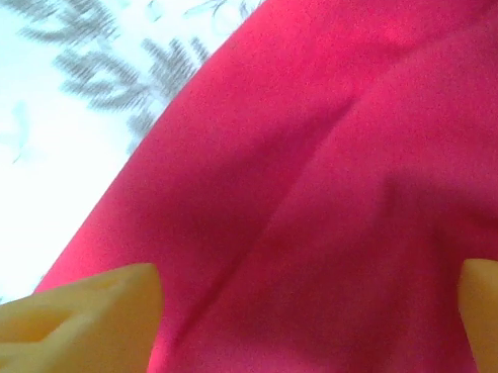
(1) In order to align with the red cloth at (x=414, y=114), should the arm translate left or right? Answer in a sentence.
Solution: The red cloth at (x=414, y=114) is positioned to the gripper's right.
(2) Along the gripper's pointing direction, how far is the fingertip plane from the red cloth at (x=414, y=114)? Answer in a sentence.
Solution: The fingertips would come level with the red cloth at (x=414, y=114) after a forward move of 22 millimeters.
